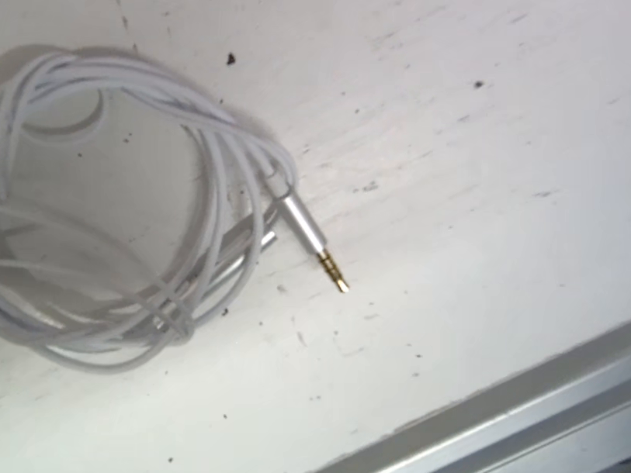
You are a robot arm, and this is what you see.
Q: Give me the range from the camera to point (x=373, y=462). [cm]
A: about 17.5 cm
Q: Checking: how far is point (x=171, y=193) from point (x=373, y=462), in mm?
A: about 105 mm
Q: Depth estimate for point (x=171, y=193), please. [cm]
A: about 12.6 cm
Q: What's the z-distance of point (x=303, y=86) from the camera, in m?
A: about 0.129 m
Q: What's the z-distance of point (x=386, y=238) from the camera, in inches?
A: about 5.9 in
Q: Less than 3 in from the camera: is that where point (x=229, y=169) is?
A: no
